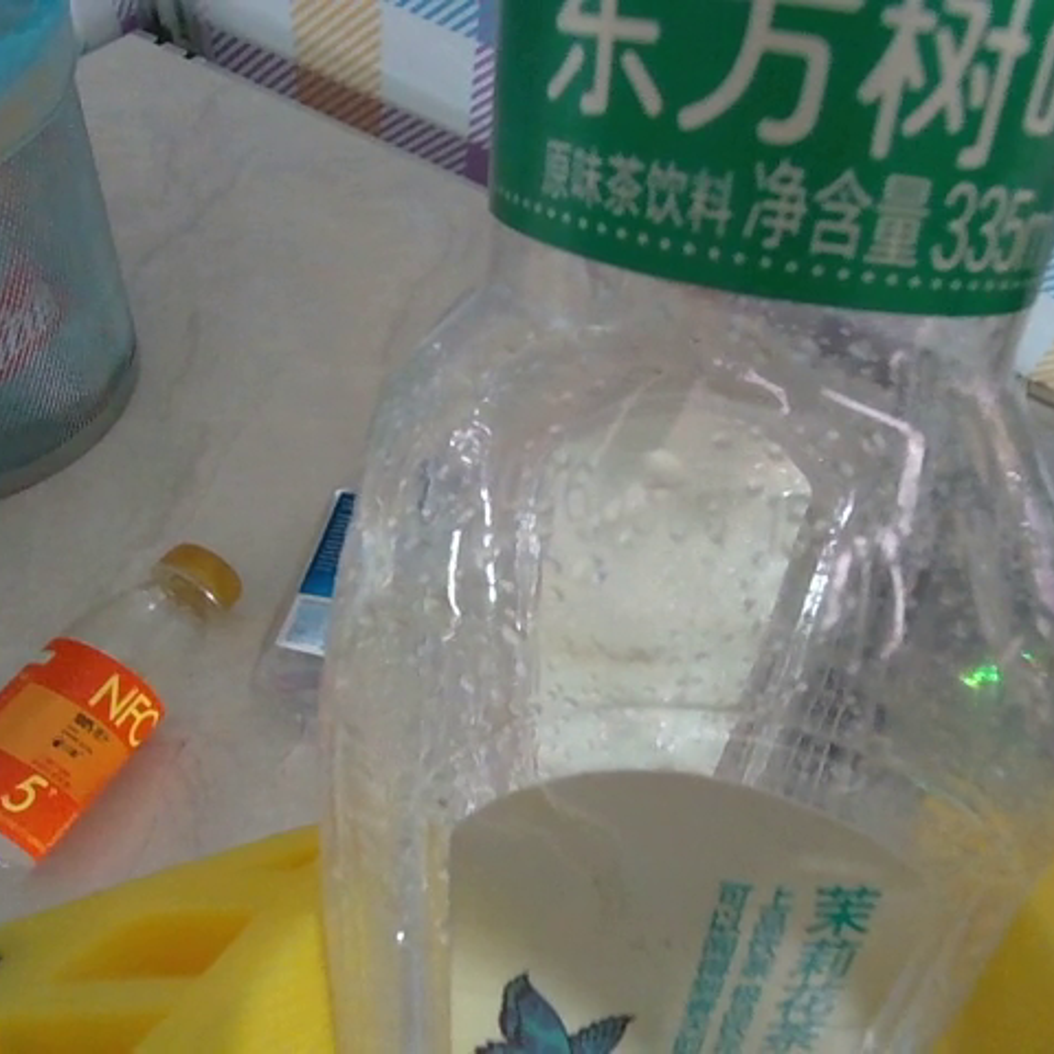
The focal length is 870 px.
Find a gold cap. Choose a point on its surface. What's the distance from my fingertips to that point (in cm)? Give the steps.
Where the fingertips would meet: at (647, 856), depth: about 9.3 cm
Gold cap: at (200, 565), depth: about 41.9 cm
Ahead = object depth - fingertip depth = 41.9 - 9.3 = 32.6 cm
Right of the fingertips: about -21.5 cm
Down from the fingertips: about -1.8 cm
Distance = sqrt(ahead^2 + right^2 + down^2) = sqrt(32.6^2 + (-21.5)^2 + (-1.8)^2) = 39.1 cm
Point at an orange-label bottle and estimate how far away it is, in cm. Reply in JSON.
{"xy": [53, 736], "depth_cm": 34.5}
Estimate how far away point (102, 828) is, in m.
0.382
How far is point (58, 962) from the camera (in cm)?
6.1
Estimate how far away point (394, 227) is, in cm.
65.4
